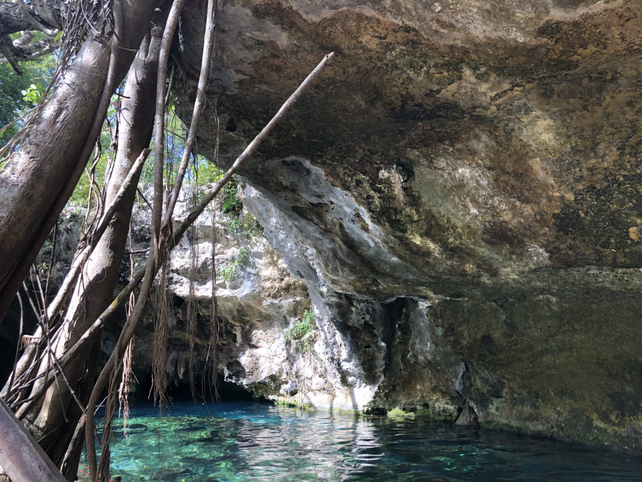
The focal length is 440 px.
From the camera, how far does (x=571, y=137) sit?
10.1 ft

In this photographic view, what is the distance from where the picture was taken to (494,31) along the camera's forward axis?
102 inches

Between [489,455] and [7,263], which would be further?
[489,455]

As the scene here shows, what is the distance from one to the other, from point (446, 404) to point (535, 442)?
77.2 inches

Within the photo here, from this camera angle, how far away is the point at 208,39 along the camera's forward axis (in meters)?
2.08

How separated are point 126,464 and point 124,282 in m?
6.23

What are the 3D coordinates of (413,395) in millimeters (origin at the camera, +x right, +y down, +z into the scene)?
(1557, 2601, 7379)

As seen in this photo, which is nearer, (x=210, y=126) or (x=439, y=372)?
(x=210, y=126)

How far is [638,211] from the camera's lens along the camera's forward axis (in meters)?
3.12

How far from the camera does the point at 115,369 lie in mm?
1670

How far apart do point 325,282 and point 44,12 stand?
4517 mm

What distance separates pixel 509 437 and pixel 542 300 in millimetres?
1873

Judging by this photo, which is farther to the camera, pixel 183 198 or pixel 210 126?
pixel 183 198

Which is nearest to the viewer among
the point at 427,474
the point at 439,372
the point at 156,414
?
the point at 427,474

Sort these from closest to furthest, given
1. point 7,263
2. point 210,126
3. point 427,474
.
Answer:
point 7,263, point 210,126, point 427,474

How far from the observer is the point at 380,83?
317cm

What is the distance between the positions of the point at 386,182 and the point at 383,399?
4.76 meters

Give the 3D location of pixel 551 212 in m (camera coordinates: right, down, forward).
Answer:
(1.81, -0.22, 3.44)

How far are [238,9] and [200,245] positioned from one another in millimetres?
7749

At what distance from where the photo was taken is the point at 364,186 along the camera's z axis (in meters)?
4.20

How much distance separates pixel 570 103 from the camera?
116 inches

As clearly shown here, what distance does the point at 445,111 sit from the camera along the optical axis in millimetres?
3305

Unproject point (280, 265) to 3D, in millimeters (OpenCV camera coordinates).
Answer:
(-885, 538, 9469)
